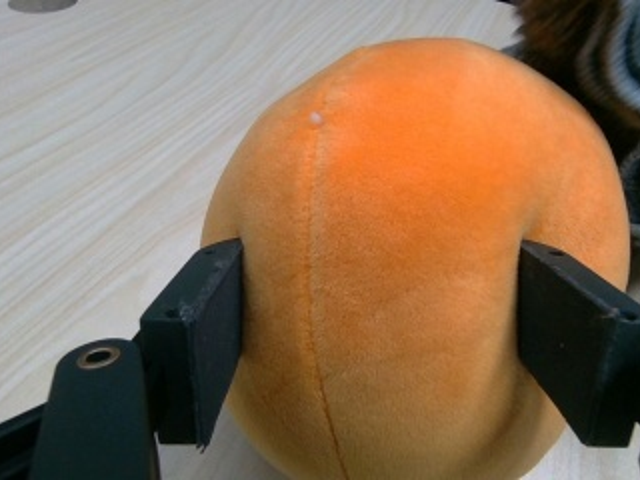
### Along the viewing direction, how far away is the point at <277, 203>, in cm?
8.3 cm

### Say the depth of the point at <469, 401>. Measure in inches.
3.0 in

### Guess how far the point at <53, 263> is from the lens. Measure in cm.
18.5 cm

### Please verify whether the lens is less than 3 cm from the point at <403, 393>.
no

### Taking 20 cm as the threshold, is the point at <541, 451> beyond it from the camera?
no

